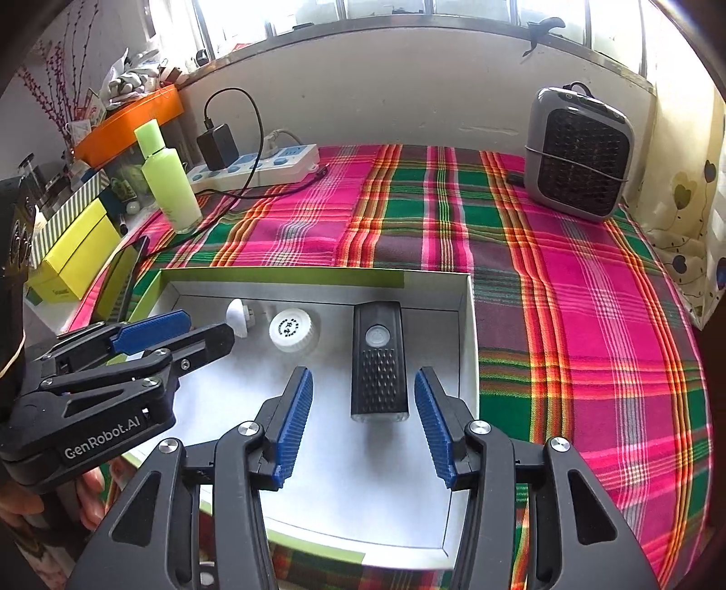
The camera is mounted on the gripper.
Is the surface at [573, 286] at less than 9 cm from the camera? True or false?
false

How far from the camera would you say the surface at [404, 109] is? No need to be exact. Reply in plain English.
Depth: 38 cm.

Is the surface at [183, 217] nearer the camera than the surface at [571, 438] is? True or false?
false

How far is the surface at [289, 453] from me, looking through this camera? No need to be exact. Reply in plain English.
It's roughly 8 cm from the lens.

